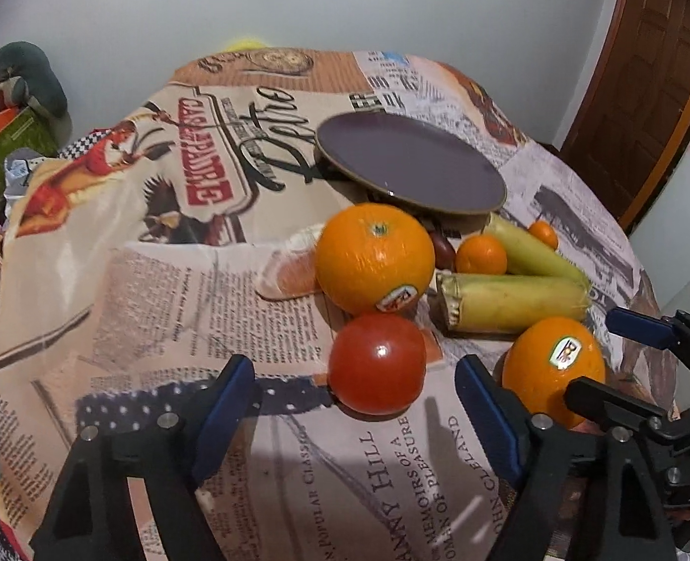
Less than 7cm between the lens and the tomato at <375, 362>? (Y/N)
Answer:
N
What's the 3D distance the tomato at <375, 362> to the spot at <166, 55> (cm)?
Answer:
Close to 141.0cm.
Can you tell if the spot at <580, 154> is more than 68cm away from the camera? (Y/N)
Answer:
Y
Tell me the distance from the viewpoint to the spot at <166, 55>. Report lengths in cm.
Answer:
I'd say 83.7cm.
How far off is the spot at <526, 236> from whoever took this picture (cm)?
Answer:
Close to 20.2cm.
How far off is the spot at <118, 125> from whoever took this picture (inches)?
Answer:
Approximately 9.5in.
